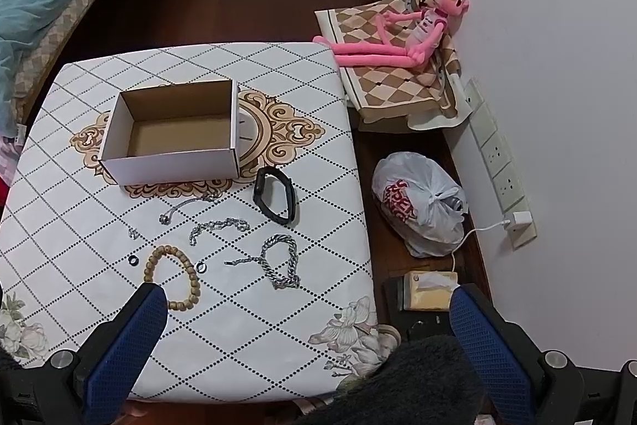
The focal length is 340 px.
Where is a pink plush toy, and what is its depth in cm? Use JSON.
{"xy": [440, 4], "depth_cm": 75.8}
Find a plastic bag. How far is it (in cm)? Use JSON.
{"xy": [424, 205], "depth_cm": 75.0}
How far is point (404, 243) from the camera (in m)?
0.85
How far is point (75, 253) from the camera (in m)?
0.38
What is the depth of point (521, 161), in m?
0.63
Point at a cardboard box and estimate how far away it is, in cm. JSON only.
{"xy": [164, 134], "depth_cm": 47.1}
